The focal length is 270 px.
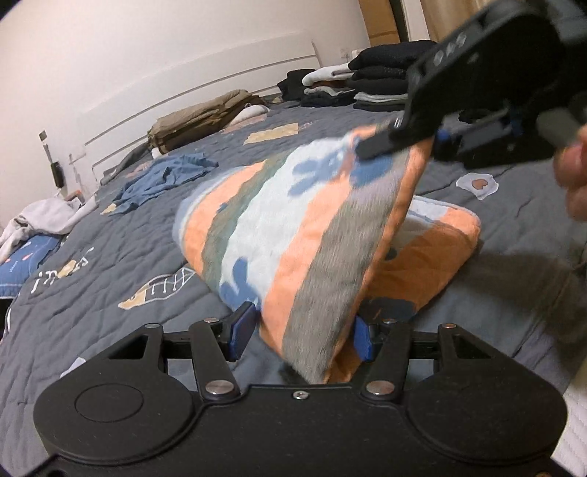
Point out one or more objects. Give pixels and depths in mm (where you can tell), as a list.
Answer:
- grey quilted bedspread [110, 257]: 405 mm
- crumpled blue garment [161, 180]: 657 mm
- fleece garment [294, 227]

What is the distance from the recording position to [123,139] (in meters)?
1.365

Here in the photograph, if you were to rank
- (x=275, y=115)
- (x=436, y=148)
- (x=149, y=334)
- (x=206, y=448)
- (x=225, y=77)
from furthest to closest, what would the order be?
(x=225, y=77) → (x=275, y=115) → (x=436, y=148) → (x=149, y=334) → (x=206, y=448)

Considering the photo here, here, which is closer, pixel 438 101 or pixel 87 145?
pixel 438 101

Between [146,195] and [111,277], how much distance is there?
1.202 feet

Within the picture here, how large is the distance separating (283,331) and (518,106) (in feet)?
0.570

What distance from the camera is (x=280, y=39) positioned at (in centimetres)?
148.6

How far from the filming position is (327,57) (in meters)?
1.664

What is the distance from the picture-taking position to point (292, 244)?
15.7 centimetres

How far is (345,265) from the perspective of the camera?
13.4 cm

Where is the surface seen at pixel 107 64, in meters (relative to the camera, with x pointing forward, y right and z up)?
(1.131, -1.228, 1.136)

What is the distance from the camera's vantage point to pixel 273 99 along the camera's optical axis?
63.32 inches

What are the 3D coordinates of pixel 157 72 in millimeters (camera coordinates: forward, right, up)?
(1304, -904, 1072)

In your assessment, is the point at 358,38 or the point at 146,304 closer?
the point at 146,304

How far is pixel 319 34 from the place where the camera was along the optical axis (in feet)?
5.129

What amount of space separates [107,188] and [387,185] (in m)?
1.385

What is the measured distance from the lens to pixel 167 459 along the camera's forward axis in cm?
3.5

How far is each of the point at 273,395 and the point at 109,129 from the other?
188.6cm
